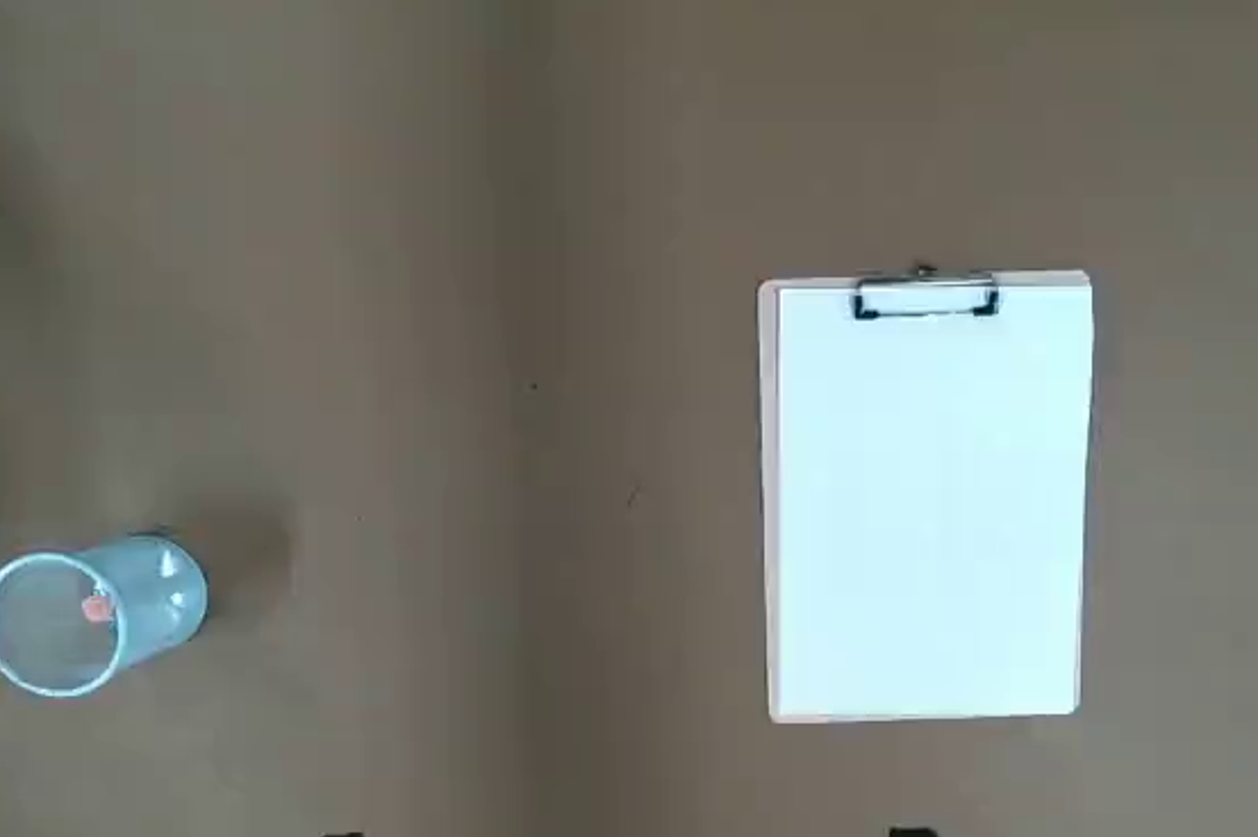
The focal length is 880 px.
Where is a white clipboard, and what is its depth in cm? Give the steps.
Location: (927, 501)
Edge pixels: (925, 273), (932, 717)
Span in pixels = √((932 - 925)² + (717 - 273)²) = 444 px
True span ≈ 30.9 cm
Distance from the camera = focal length · true span / span in pixels = 880 · 30.9 / 444 = 61.2 cm
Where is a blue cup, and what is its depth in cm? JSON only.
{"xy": [80, 622], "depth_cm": 58.2}
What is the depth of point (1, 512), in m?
0.62
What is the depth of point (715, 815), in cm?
64.2
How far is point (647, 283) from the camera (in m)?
0.59
